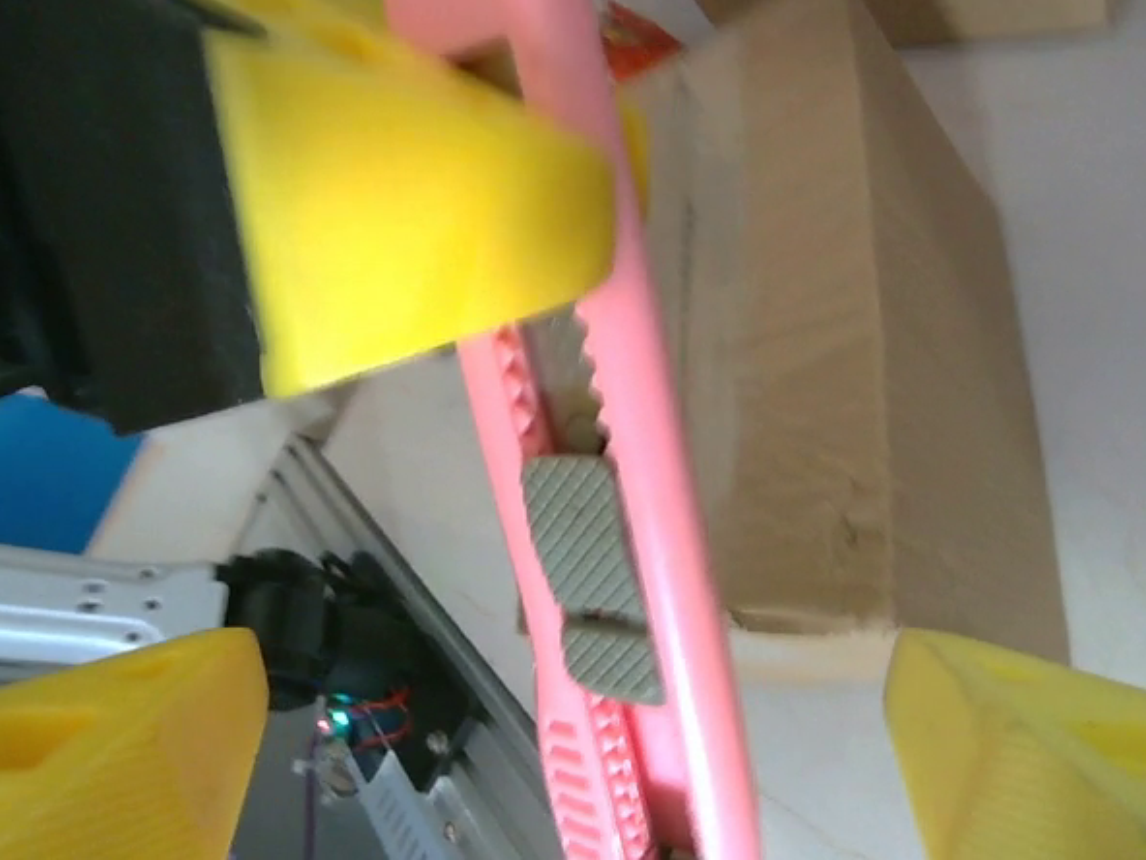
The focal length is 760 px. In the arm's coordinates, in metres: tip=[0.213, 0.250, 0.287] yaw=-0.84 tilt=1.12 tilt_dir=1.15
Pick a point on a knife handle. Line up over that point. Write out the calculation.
Knife handle: pixel (599, 570)
Where the gripper would land: (619, 675)
Offset right in the image: about 0.004 m
Offset up in the image: about 0.012 m
Image right, in the arm's axes = (cos(yaw), sin(yaw)) = (cos(-0.84), sin(-0.84)) = (0.667, -0.745)
Image up, in the arm's axes = (-sin(yaw), cos(yaw)) = (0.745, 0.667)
Move = offset right * image right + offset up * image up = 0.004 * (0.667, -0.745) + 0.012 * (0.745, 0.667) = (0.012, 0.005) m
Goal = tip + move = (0.213, 0.250) + (0.012, 0.005) = (0.225, 0.255) m
Length of the move = sqrt(0.012^2 + 0.005^2) = 0.013 m
Lined up to begin with (within 0.02 m)? 0.013 < 0.02, so yes
